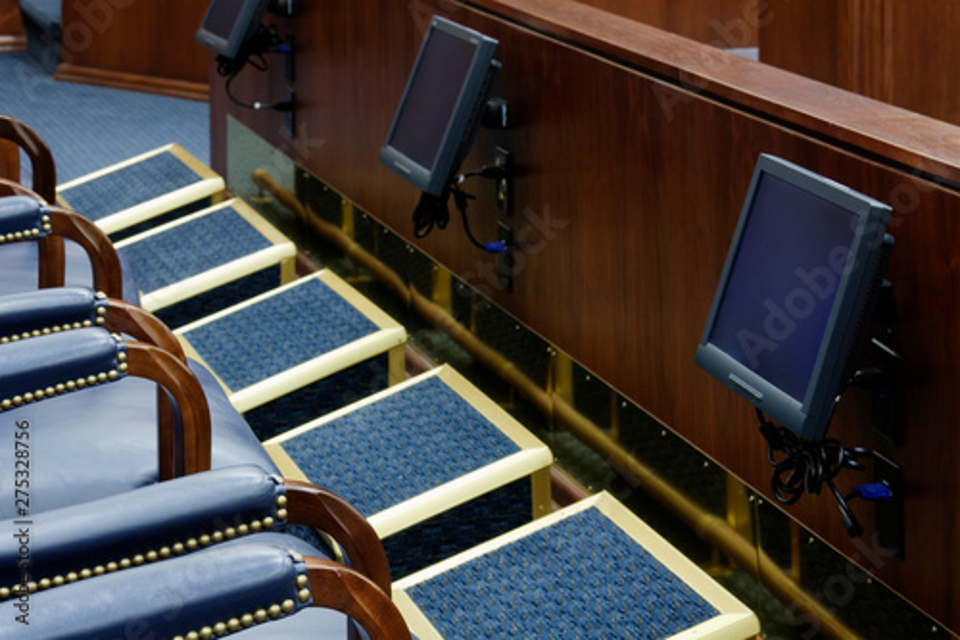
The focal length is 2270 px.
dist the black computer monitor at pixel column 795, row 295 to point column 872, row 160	0.2 metres.
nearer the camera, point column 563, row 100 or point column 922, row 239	Point column 922, row 239.
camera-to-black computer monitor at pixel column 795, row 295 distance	2.7 metres.
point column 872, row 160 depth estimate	2.7 metres.
